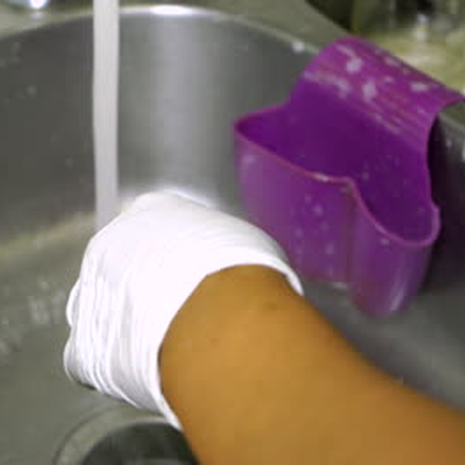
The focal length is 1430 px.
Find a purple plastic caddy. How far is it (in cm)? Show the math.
Pixel: (347, 171)
Edge pixels: (337, 41), (361, 309)
Size in the image = √((361 − 337)² + (309 − 41)²) = 269 px
True size ≈ 14.0 cm
Distance from the camera = focal length × true size ÷ size in the image = 1430 × 14.0 ÷ 269 = 74.4 cm
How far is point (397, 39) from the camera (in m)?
0.88
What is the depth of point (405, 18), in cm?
88.4
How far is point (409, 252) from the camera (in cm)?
71.6
